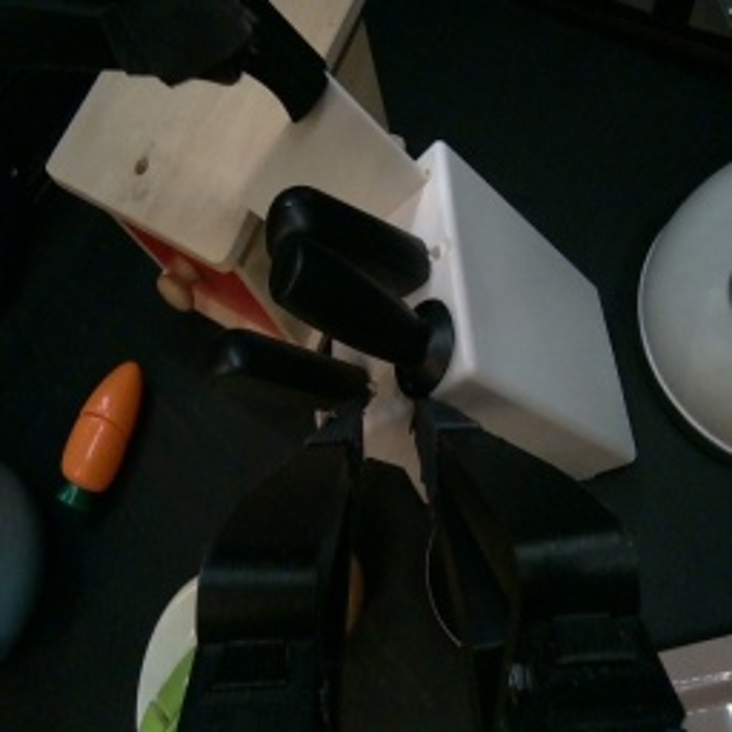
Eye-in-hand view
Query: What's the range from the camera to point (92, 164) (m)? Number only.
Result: 0.269
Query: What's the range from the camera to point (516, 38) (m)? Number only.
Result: 0.355
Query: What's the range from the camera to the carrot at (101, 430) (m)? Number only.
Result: 0.318
